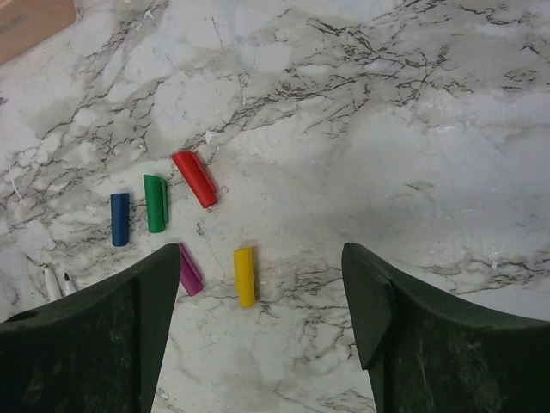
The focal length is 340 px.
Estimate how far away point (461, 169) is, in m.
0.185
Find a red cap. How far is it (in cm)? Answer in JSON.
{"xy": [187, 163], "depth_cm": 22.4}
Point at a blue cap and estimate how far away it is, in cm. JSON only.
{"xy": [119, 200], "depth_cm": 24.7}
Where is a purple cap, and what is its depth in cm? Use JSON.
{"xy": [190, 275], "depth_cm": 24.3}
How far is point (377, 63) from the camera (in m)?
0.188
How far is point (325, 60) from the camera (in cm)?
19.6
